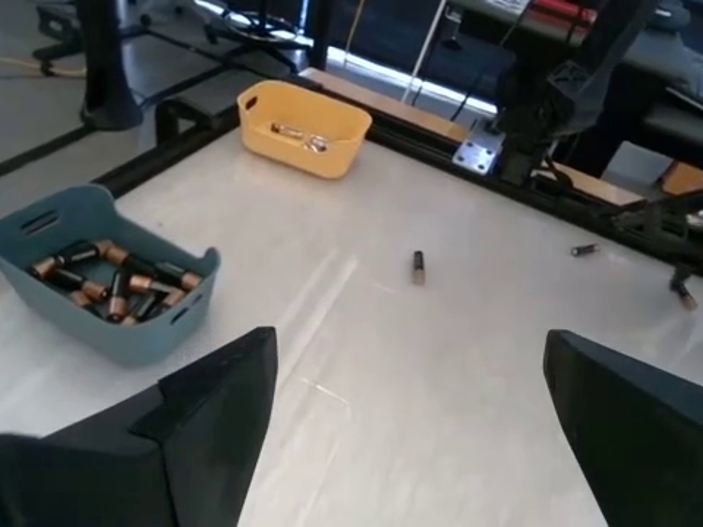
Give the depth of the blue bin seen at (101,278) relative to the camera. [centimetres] Roughly 40.0 cm
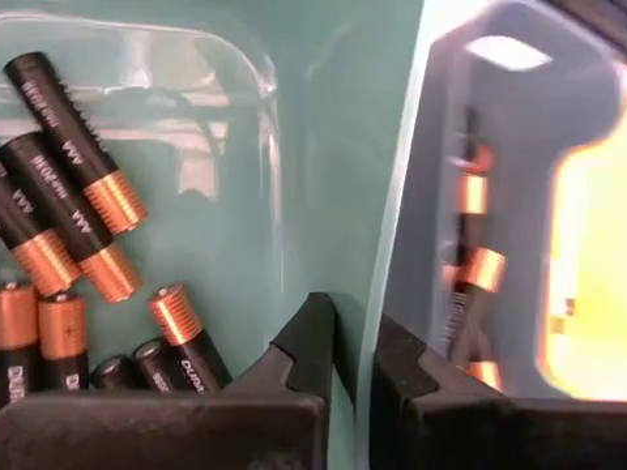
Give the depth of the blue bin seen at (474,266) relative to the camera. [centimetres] Roughly 18.2 cm
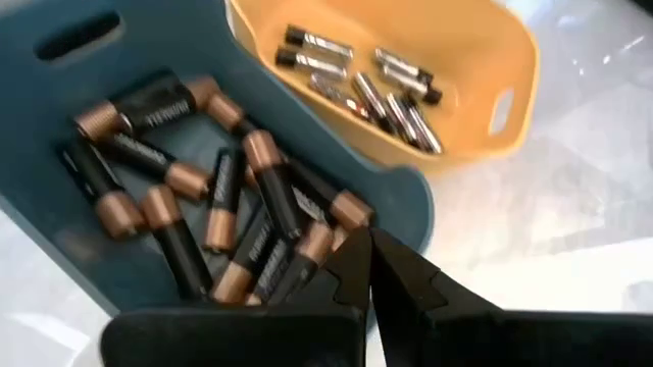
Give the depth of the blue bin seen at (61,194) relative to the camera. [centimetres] Roughly 13.0 cm
